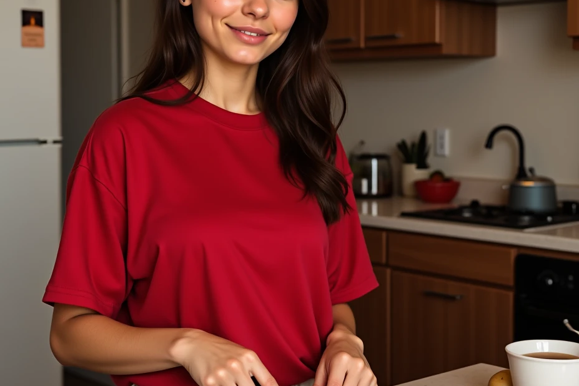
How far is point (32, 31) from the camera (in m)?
2.943
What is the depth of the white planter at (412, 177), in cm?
367.6
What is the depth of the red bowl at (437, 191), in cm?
346.3
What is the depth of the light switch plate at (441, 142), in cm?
361.7
